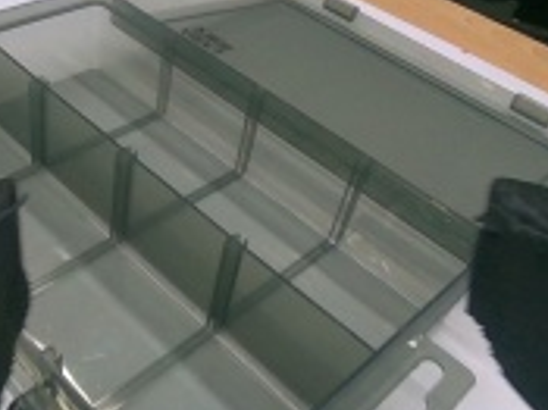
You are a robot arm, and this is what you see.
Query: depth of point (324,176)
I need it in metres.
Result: 0.250 metres
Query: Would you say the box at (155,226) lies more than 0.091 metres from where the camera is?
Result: yes
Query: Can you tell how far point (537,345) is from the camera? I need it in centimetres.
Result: 8.6 centimetres
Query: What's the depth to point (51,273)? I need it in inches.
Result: 8.7 inches
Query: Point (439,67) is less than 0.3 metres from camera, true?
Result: no
